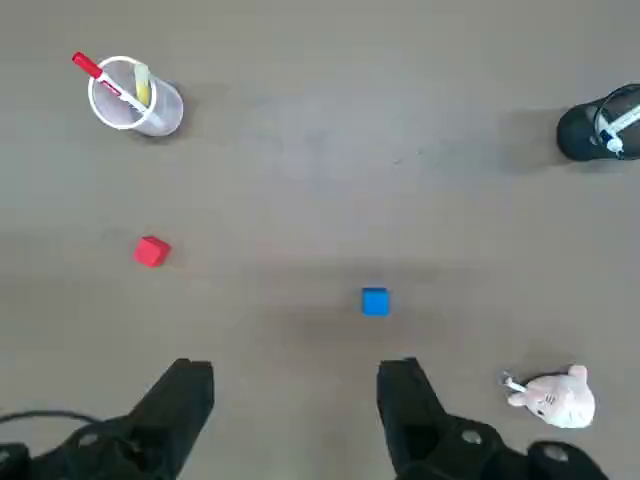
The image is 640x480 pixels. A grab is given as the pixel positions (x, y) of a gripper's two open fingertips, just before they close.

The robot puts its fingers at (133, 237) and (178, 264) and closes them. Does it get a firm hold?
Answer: Yes

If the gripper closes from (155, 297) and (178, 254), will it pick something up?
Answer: No

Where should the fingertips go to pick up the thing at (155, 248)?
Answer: [[144, 267], [167, 233]]

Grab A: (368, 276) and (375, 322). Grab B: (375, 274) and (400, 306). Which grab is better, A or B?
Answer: A

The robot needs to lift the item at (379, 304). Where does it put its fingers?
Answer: [[355, 300], [392, 298]]

